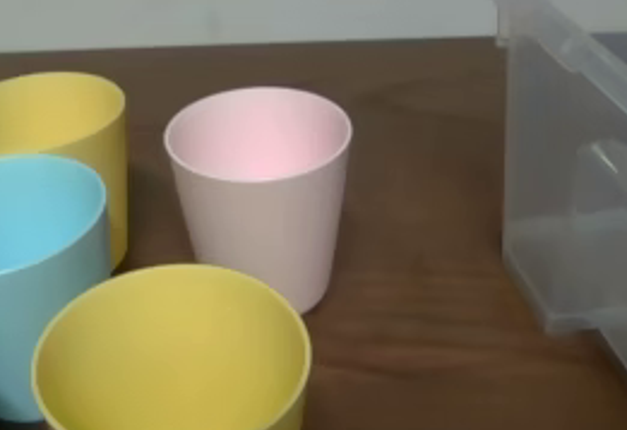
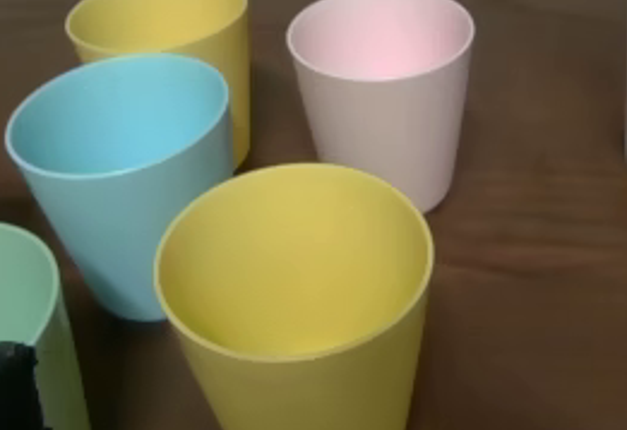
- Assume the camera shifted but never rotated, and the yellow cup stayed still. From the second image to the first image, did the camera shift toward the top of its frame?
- Yes
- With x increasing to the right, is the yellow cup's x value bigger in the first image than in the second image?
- No
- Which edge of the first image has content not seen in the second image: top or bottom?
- Top
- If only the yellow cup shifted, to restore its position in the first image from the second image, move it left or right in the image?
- Left
